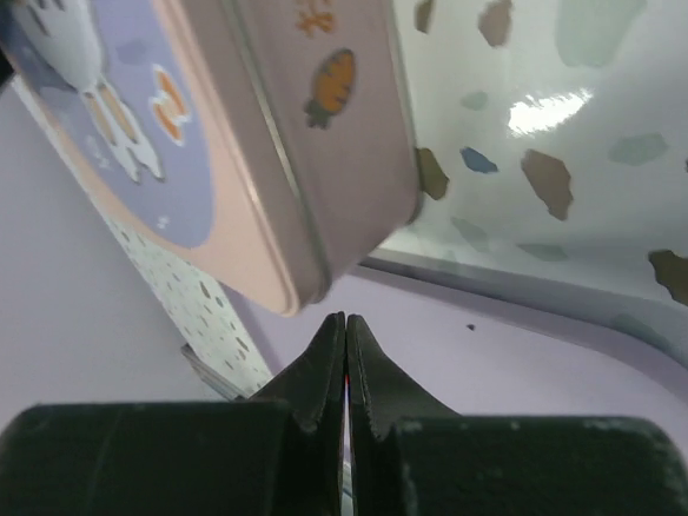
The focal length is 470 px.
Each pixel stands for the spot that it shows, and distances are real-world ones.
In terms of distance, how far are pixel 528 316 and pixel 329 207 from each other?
0.246 feet

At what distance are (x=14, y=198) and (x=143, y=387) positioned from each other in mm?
341

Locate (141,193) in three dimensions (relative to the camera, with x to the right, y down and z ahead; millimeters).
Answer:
(-80, -25, 184)

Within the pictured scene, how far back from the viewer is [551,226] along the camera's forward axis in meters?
0.128

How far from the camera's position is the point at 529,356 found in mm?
161

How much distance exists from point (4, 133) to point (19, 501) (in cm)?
73.4

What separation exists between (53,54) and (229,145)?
10.5cm

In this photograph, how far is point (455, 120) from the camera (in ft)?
0.432

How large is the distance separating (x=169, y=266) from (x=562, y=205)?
1.518ft

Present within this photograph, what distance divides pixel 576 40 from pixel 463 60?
29mm

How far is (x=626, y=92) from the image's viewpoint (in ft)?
0.316

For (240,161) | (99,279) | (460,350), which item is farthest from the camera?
(99,279)

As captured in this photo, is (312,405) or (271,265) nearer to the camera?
(312,405)

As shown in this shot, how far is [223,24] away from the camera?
9.6cm

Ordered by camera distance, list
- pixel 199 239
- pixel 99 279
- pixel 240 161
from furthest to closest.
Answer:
1. pixel 99 279
2. pixel 199 239
3. pixel 240 161

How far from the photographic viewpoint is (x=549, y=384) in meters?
0.162

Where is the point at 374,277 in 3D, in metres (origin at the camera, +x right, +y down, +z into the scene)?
(0.013, 0.009, 0.204)

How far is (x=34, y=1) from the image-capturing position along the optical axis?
147mm

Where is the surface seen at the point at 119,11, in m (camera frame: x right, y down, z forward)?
(-0.052, -0.057, 0.108)

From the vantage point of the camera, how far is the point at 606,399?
14.6cm

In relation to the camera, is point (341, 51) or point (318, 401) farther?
point (341, 51)

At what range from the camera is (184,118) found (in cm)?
11.6

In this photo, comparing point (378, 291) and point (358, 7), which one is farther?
point (378, 291)
